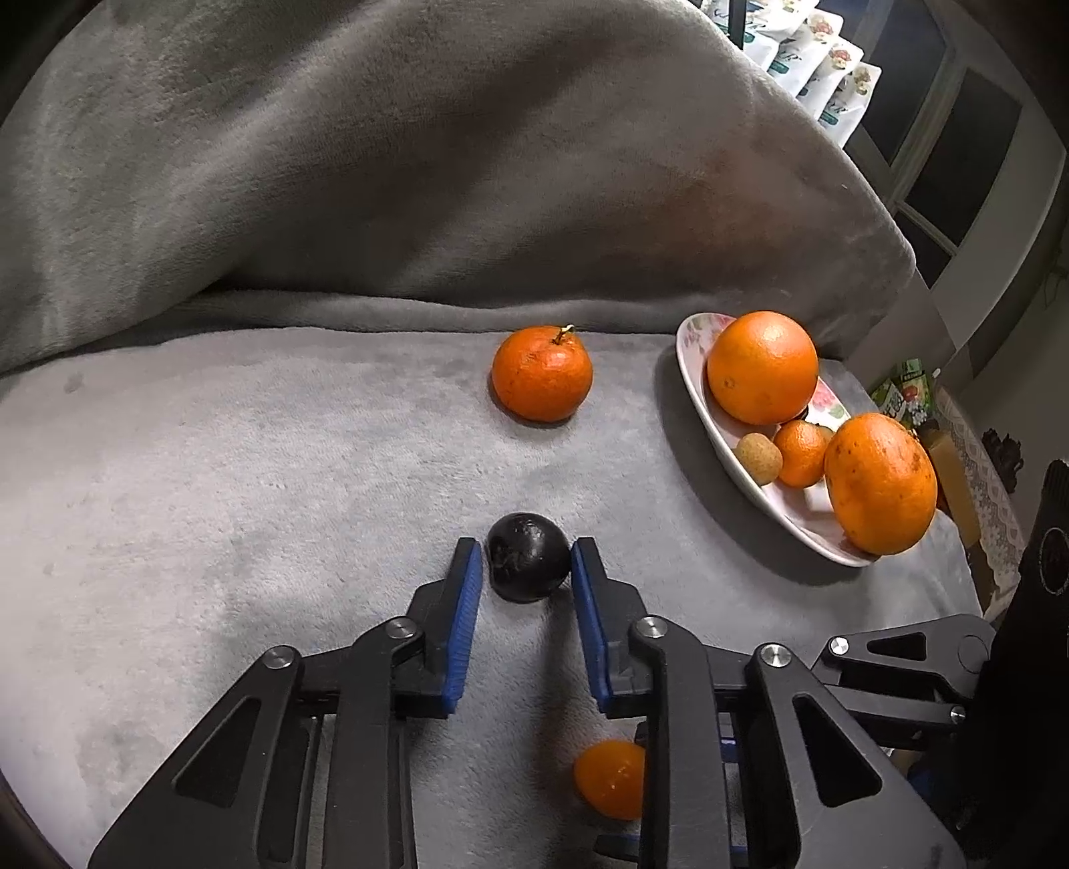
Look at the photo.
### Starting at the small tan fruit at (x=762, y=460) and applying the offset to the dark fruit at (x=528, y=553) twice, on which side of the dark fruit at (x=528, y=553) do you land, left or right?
Left.

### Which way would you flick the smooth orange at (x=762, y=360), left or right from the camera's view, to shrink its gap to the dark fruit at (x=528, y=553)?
Left.

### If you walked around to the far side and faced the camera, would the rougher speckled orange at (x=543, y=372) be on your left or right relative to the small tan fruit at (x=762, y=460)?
Right.

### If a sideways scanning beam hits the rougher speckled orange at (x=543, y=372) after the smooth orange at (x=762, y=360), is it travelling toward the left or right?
Left.

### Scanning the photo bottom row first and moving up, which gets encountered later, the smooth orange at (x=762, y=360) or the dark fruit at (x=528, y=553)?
The smooth orange.

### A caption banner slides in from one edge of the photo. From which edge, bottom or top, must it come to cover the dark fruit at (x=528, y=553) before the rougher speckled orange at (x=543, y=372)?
Bottom.

